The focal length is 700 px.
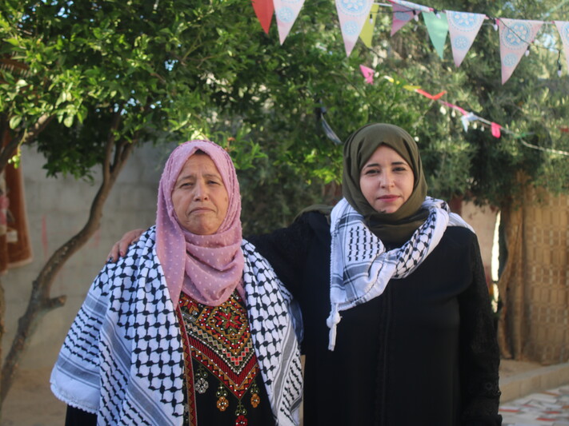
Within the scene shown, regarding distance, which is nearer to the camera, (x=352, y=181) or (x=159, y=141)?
(x=352, y=181)

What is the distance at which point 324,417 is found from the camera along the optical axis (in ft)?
7.56

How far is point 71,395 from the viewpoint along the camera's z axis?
202 centimetres

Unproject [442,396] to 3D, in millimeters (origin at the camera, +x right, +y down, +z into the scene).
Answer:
(507, 592, 2259)

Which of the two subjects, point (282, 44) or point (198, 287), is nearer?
point (198, 287)

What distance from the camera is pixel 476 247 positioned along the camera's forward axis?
7.80 feet

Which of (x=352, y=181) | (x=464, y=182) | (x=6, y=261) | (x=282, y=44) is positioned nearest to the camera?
(x=352, y=181)

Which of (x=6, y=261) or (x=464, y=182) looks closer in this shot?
(x=6, y=261)

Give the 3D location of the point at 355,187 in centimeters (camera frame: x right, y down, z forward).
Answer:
(25, -9, 242)

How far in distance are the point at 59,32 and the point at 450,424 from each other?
245 centimetres

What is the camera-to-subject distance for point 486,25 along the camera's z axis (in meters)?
7.27

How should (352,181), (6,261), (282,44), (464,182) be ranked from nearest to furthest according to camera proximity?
(352,181)
(282,44)
(6,261)
(464,182)

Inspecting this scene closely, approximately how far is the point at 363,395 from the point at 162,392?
0.66 m

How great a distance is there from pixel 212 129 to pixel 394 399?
4363 millimetres

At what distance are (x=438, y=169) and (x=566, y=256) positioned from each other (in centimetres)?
251

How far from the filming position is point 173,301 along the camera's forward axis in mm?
2045

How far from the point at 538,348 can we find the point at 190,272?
747 cm

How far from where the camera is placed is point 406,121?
3.93 meters

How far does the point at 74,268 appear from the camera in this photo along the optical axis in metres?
6.52

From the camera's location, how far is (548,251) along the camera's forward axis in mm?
8521

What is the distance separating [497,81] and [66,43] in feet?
18.6

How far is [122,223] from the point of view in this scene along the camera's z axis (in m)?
6.93

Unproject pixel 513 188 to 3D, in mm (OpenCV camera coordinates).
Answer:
(2653, -288, 8130)
